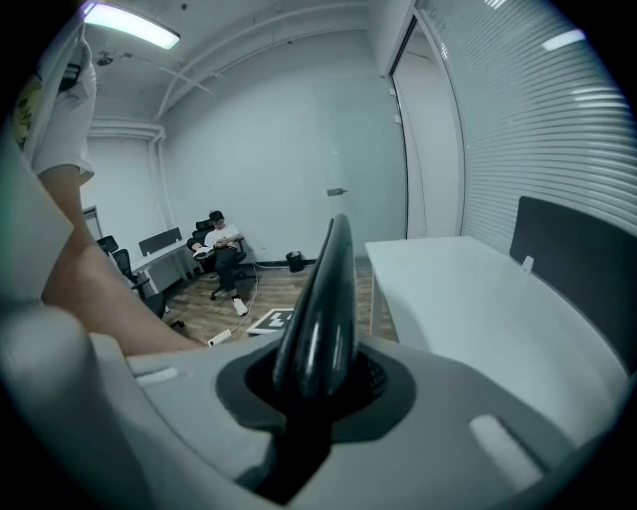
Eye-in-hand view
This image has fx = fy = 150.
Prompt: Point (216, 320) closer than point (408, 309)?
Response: No.

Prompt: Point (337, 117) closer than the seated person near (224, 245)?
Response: Yes.

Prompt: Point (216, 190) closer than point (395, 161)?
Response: No.

